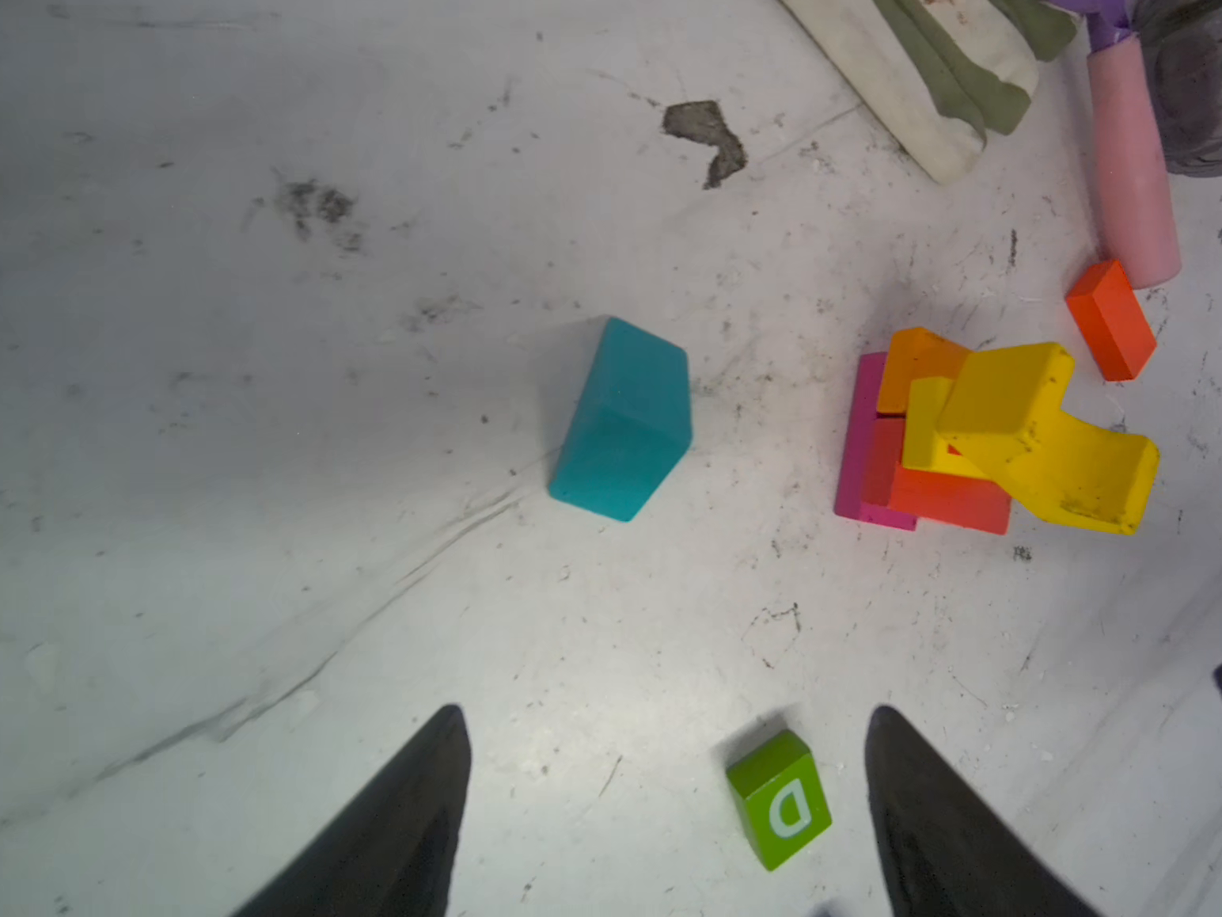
Q1. Is the sign of range_to(the red-orange block located at (1101, 301)) minus range_to(the teal house-shaped wooden block located at (631, 424)) positive or negative?
a: positive b: negative
A1. a

Q2. With equal real widths, which would appear wider in the image: the yellow arch block located at (1075, 469) or the red-orange block located at (1101, 301)?
a: the red-orange block b: the yellow arch block
A2. b

Q3. To set a sponge in the opposite half of the image from the yellow arch block located at (1075, 469), should the robot put it in the right or left half?
a: right b: left
A3. b

Q4. In a pixel editor, which arrow, left or right, would you hold to drag a marker placed on the teal house-shaped wooden block located at (631, 424) over to the yellow arch block located at (1075, 469)?
a: right b: left
A4. a

Q5. To slide the red-orange block located at (1101, 301) away from the teal house-shaped wooden block located at (631, 424), which way do I push it, left or right, from the camera's view?
a: right b: left
A5. a

Q6. Does the notched yellow block located at (927, 450) lie within pixel columns 0 to width / 2?
a: yes b: no
A6. b

